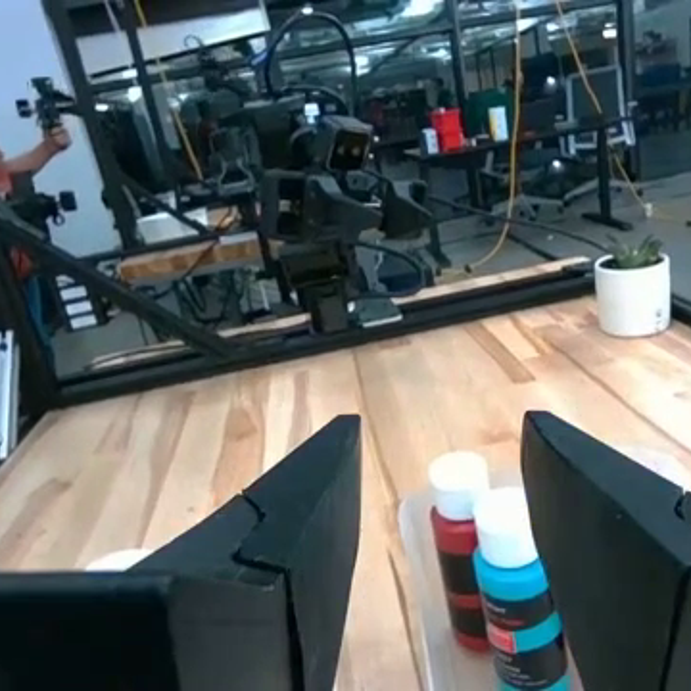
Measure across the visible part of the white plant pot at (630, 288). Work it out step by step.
Real size ≈ 7.3 cm
Edge pixels: (595, 296), (668, 296)
Size in the image = 668 - 595 = 73 px
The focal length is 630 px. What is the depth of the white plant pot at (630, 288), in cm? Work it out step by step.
Depth = focal length · real size / size in the image = 630 · 7.3 / 73 = 63.0 cm
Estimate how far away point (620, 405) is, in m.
0.534
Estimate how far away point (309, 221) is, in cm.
57.5
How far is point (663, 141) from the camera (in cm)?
483.4
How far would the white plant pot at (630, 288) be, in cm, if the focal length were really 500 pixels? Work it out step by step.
Depth = focal length · real size / size in the image = 500 · 7.3 / 73 = 50.0 cm
